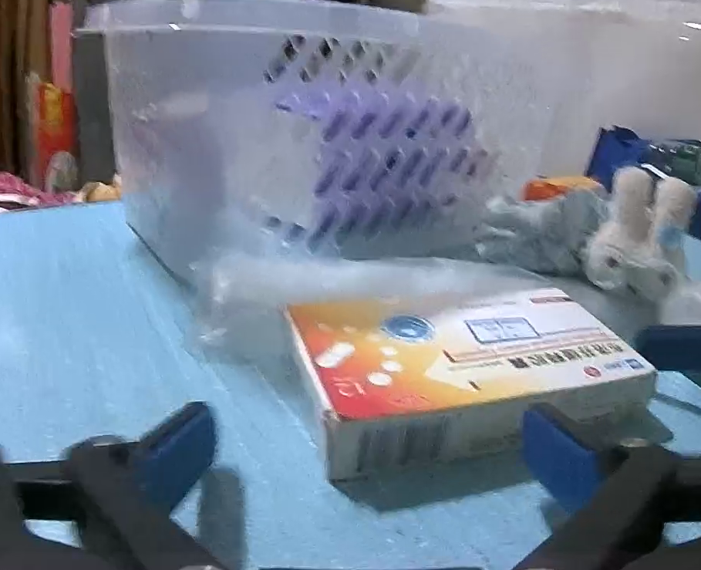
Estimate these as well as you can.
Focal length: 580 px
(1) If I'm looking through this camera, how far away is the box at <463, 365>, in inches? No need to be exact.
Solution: 7 inches.
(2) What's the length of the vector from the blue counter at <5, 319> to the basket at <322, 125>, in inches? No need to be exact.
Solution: 6 inches.
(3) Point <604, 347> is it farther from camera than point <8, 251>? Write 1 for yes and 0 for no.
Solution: 0
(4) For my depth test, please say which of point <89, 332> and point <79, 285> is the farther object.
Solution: Point <79, 285>.
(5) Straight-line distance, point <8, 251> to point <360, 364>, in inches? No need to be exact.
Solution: 9 inches.
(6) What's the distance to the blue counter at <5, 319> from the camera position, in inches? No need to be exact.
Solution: 9 inches.
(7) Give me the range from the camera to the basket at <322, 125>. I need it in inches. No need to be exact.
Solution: 10 inches.
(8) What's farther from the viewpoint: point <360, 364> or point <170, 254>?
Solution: Point <170, 254>.
